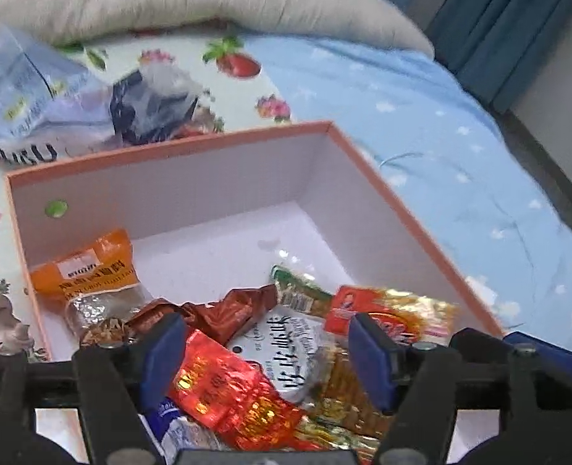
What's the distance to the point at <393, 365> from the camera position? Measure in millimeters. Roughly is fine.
102
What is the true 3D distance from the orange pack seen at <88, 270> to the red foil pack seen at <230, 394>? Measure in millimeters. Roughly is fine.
156
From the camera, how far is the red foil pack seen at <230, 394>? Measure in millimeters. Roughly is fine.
310
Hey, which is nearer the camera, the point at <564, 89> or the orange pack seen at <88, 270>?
orange pack seen at <88, 270>
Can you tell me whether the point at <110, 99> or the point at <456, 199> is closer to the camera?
point at <110, 99>
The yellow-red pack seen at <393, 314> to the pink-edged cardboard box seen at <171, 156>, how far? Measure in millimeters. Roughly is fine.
217
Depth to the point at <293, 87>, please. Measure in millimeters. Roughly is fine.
671
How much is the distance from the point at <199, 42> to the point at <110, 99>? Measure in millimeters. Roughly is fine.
304
